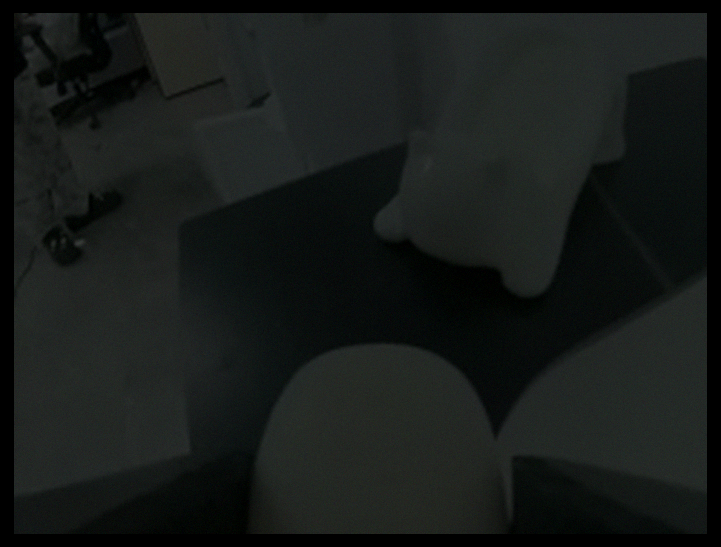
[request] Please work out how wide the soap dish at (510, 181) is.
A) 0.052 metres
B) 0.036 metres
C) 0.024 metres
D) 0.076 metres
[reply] D) 0.076 metres
